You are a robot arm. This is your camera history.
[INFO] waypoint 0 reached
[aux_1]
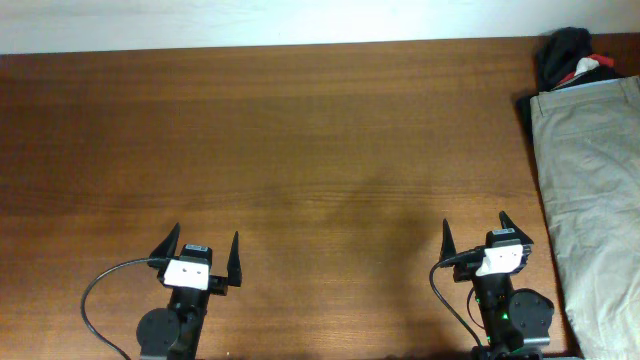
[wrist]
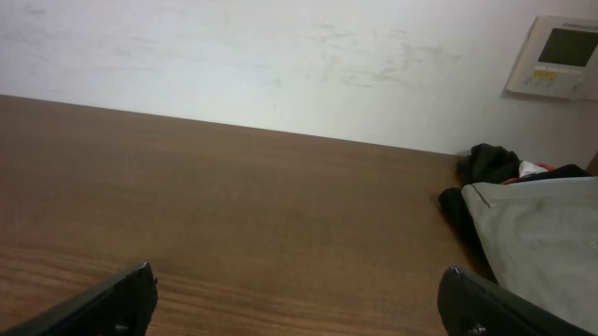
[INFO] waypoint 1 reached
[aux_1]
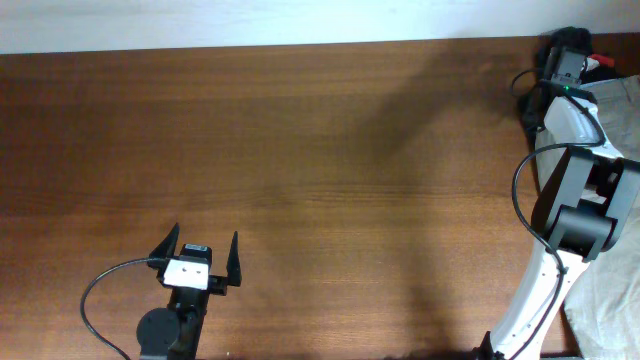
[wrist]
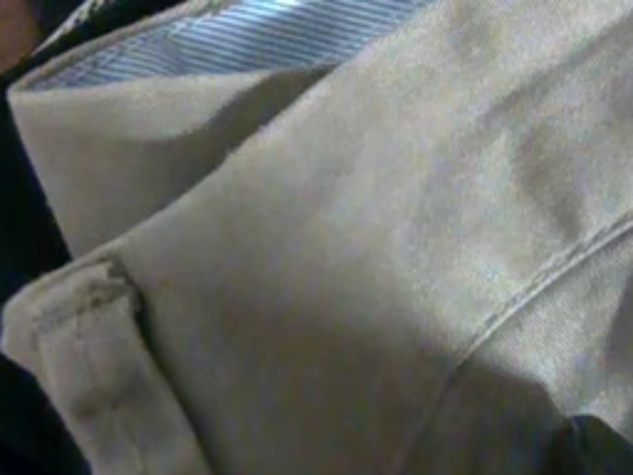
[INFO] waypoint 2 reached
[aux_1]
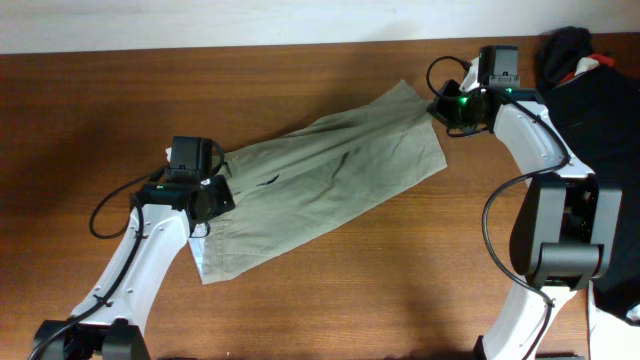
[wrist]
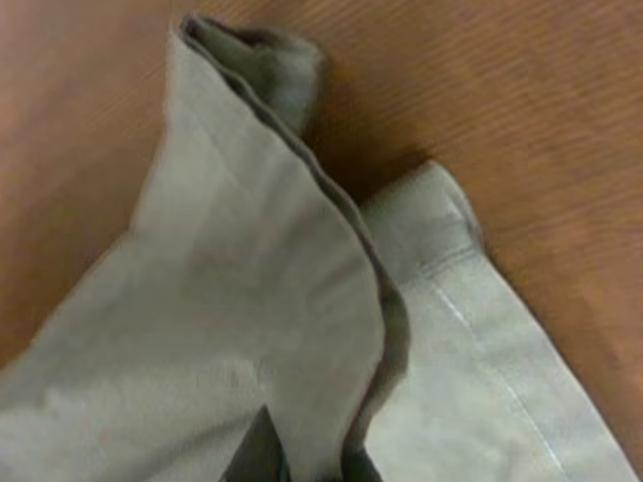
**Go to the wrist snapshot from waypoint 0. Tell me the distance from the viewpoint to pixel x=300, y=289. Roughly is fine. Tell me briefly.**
Estimated at 30 centimetres.

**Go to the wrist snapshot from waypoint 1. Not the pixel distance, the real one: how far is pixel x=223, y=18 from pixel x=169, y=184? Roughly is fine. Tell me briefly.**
About 2 centimetres, straight-line.

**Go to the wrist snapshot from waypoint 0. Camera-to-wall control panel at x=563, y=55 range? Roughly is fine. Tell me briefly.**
52 centimetres from the camera.

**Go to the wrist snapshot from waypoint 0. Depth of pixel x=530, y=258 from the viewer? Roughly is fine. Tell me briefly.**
33 centimetres from the camera.

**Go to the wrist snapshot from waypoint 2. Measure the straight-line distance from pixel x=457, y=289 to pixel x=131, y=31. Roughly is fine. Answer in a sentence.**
That's roughly 17 centimetres.

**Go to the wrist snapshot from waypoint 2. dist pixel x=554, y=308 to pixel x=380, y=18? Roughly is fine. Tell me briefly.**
Somewhere around 10 centimetres.

